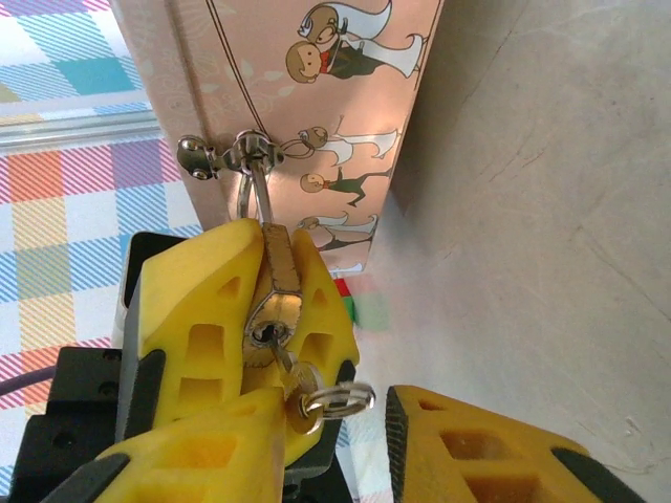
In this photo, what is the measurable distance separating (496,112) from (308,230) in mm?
99

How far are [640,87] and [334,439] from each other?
0.12 metres

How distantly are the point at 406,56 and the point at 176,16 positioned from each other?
0.216 ft

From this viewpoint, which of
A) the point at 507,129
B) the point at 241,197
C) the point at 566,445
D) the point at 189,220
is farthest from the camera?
the point at 189,220

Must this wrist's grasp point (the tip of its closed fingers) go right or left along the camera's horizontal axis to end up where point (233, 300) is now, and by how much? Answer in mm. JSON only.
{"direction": "left", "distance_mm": 24}

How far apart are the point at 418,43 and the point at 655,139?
0.227ft

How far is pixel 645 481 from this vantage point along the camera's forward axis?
0.315ft

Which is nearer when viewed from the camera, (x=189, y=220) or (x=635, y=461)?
(x=635, y=461)

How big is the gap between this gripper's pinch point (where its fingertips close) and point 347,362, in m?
0.02

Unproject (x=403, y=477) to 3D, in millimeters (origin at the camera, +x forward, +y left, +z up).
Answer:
(75, -13, -41)

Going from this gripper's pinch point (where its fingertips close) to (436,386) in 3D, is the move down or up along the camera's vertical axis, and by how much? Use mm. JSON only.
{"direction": "down", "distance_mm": 38}

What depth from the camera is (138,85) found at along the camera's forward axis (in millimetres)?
677

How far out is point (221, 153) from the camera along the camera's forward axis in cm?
14.6

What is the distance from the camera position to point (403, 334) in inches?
10.59

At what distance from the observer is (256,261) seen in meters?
0.10

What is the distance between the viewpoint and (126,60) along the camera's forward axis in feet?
2.01

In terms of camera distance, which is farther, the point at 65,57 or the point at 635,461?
the point at 65,57

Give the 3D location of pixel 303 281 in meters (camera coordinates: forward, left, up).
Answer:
(0.104, 0.007, -0.007)

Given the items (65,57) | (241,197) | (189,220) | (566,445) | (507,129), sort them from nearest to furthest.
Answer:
(566,445)
(507,129)
(241,197)
(65,57)
(189,220)

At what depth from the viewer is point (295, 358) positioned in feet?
0.35

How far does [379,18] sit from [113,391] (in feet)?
0.47

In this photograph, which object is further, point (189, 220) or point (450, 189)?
point (189, 220)

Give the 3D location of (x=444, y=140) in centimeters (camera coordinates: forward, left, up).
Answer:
(17.0, -4.7, 4.6)

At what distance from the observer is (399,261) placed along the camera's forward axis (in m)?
0.25

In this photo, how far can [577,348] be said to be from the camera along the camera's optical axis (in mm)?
111

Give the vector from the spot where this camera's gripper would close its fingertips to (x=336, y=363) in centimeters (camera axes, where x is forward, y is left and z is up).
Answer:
(2.2, 0.0, 0.4)

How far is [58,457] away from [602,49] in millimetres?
174
